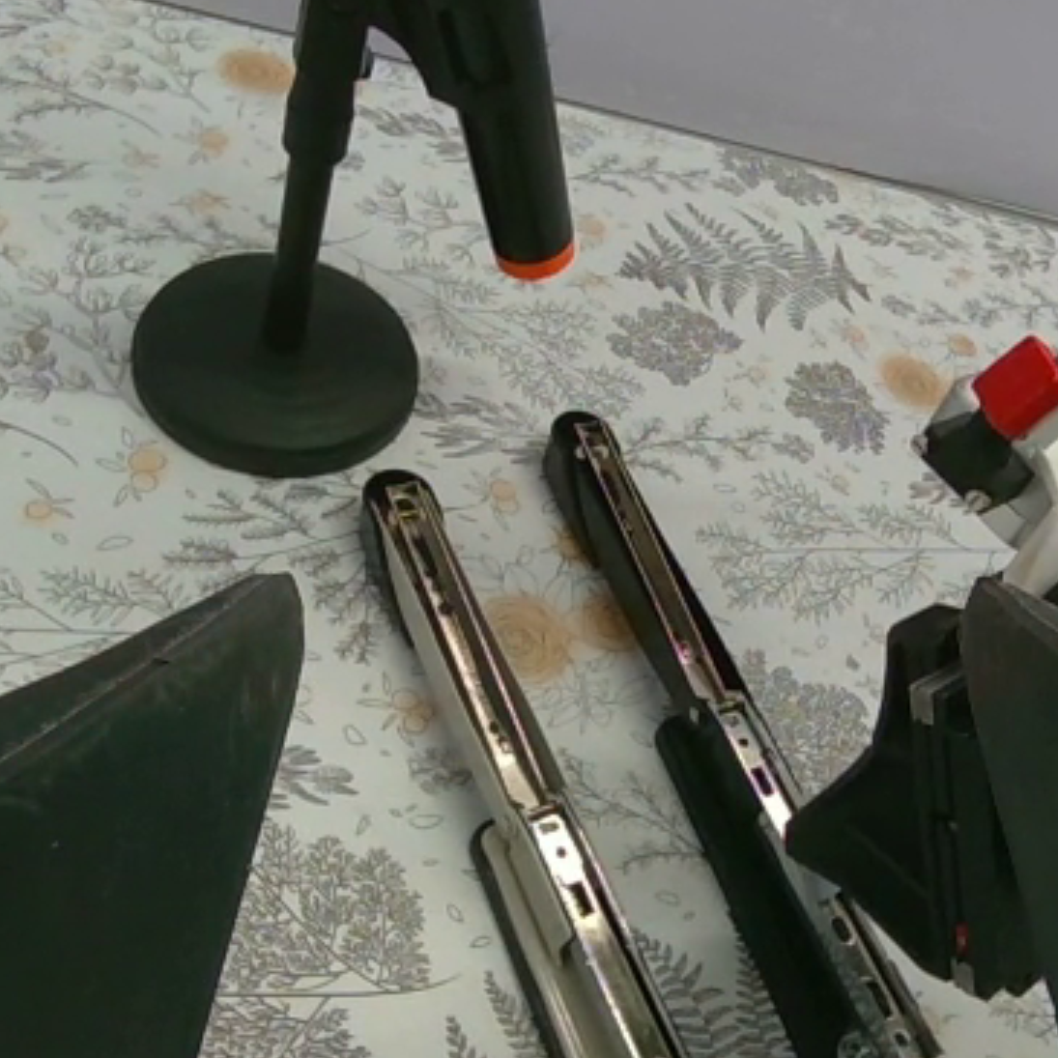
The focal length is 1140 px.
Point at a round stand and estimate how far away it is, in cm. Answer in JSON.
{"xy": [265, 413], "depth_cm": 44.6}
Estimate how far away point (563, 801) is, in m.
0.373
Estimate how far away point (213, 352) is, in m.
0.453
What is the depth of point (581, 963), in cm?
34.6
